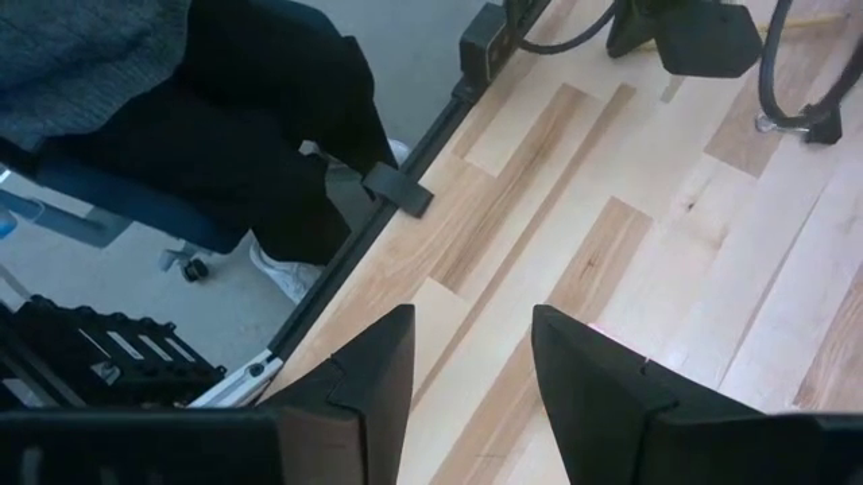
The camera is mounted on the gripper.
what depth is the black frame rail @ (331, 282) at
around 36.3 cm
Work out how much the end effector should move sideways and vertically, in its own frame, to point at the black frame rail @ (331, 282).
left by 9.6 cm and down by 10.0 cm
